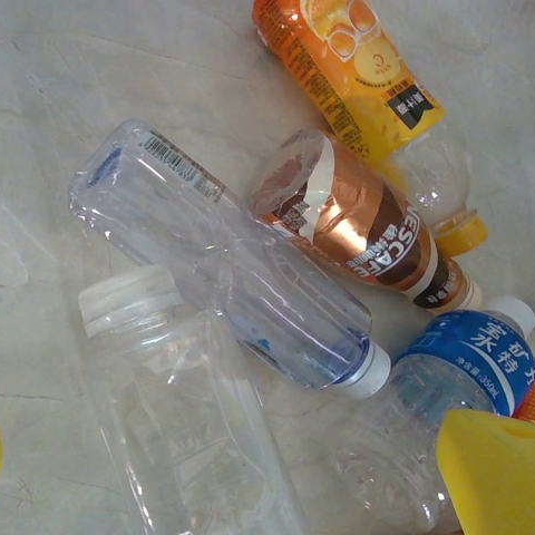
From the camera's view, is it untrue that the orange juice bottle near (333, 45) is not to the left of the white cap near (139, 292)?
no
To drag the orange juice bottle near (333, 45) away from the white cap near (139, 292), should I pull it rightward in the picture?
yes
